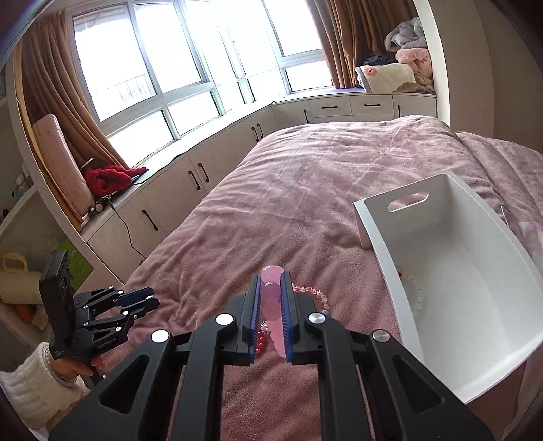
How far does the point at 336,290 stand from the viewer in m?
0.293

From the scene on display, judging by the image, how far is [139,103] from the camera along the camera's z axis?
119.2 centimetres

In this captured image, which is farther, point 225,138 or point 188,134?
point 188,134

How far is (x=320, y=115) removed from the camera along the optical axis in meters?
1.567

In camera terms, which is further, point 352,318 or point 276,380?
point 352,318

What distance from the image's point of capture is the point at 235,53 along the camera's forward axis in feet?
6.214

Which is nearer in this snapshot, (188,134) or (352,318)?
(352,318)

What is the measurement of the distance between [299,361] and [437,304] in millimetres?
264

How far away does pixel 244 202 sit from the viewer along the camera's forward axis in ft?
1.754

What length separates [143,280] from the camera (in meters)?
0.423

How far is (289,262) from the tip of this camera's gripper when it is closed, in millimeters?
234

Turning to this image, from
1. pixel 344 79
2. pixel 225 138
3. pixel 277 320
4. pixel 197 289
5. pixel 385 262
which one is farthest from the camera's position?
pixel 344 79

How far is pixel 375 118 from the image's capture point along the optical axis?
4.457ft

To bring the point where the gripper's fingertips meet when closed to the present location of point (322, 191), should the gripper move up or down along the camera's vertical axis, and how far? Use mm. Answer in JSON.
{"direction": "up", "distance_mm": 116}

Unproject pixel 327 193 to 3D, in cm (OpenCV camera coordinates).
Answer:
(12.7, -7.3, 45.5)

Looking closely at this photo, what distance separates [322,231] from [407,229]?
0.525 ft

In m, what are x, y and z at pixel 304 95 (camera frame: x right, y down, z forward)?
(0.295, -1.149, 1.573)

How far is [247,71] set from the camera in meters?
2.085

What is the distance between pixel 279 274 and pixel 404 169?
1.573ft

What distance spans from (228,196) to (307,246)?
0.304 metres

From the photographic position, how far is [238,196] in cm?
56.5

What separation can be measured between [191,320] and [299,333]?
323mm

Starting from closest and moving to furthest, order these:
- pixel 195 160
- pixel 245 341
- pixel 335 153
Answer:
1. pixel 245 341
2. pixel 335 153
3. pixel 195 160

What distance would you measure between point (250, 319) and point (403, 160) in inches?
22.13

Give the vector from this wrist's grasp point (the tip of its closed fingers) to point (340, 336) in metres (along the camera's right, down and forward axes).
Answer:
(0.023, 0.002, -0.066)

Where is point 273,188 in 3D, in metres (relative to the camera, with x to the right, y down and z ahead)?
(0.005, -0.097, 0.544)

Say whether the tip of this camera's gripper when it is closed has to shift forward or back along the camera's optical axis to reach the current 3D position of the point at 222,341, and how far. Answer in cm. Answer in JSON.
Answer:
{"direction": "back", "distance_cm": 6.3}
